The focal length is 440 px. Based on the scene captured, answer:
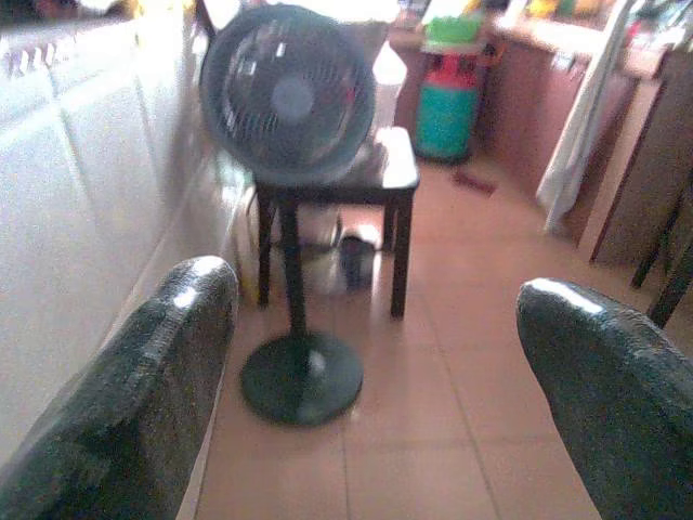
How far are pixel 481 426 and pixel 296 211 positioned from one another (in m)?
0.60

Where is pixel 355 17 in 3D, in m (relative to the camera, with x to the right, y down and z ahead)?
(0.014, -0.495, 0.898)

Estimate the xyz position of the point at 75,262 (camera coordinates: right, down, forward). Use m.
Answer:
(-0.255, 0.001, 0.412)

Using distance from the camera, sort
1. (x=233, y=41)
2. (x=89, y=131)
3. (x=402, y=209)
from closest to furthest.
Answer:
(x=89, y=131) < (x=233, y=41) < (x=402, y=209)

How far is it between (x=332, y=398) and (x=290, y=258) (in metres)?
0.33

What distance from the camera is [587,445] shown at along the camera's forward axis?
0.08 metres

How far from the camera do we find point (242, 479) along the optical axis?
0.84 meters

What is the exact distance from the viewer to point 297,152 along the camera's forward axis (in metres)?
0.65

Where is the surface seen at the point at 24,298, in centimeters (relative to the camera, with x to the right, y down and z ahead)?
(-25.2, 2.9, 34.4)

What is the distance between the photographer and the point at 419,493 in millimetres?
835

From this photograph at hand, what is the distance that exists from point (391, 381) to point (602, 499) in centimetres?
98.7

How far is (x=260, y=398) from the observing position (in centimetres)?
95.1

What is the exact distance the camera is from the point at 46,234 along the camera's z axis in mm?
371

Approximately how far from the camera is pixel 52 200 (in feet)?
1.25

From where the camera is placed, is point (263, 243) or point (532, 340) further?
point (263, 243)

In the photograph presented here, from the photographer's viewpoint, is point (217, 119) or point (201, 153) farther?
point (201, 153)

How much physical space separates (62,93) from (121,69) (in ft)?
0.47

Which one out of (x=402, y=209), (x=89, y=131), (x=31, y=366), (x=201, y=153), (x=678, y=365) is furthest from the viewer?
(x=402, y=209)

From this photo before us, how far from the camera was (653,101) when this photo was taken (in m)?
1.20

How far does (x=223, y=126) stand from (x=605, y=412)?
61.6 cm

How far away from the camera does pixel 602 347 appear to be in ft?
0.23

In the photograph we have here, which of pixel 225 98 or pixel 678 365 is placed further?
pixel 225 98
